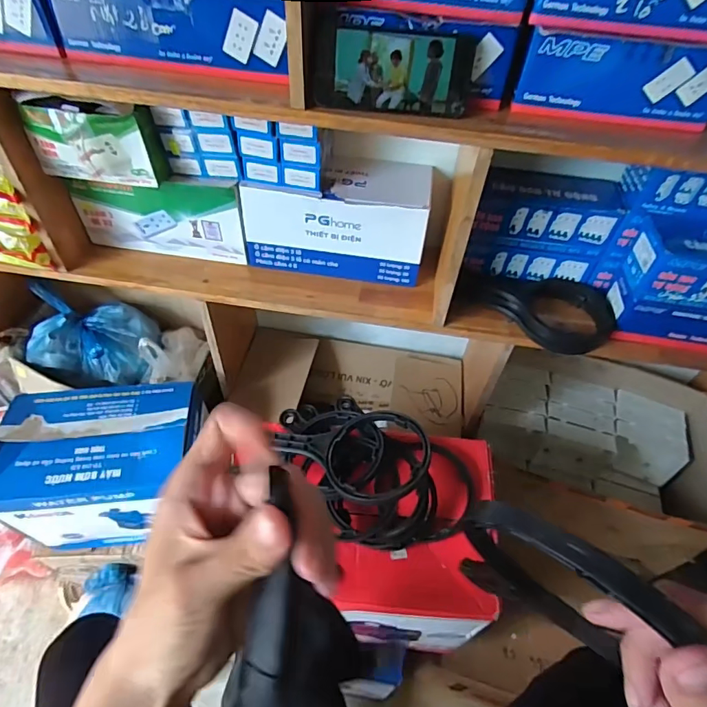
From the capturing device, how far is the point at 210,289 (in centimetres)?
76.0

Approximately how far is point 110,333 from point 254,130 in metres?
0.583

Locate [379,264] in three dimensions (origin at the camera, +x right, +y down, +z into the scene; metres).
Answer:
(0.043, -0.144, 0.758)

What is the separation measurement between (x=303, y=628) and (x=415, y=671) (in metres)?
0.953

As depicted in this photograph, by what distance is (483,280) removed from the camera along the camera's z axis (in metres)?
0.760

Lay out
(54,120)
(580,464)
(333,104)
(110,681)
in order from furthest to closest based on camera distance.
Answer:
(580,464), (54,120), (333,104), (110,681)

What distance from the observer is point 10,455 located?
74.7 centimetres

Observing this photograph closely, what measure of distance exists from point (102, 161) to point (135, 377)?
473 mm

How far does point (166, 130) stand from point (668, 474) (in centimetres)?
109.1

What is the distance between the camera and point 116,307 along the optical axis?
101.0 cm

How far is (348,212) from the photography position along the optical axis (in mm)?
695

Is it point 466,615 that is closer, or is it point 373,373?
point 466,615

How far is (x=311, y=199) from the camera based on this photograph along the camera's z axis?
691 mm

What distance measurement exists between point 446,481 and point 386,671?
12.70 inches

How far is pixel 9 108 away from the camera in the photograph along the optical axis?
604 mm

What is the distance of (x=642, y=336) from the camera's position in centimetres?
70.7

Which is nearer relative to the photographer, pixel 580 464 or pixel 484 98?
pixel 484 98

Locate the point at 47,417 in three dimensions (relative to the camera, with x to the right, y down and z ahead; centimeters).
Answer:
(-51.8, 10.9, 79.5)

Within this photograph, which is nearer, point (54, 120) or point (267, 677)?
point (267, 677)

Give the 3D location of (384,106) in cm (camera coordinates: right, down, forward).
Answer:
(3.4, -27.4, 51.9)

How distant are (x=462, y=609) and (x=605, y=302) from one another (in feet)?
1.615

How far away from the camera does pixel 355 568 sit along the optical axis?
0.570m

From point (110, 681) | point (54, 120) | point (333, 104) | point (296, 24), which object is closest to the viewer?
point (110, 681)
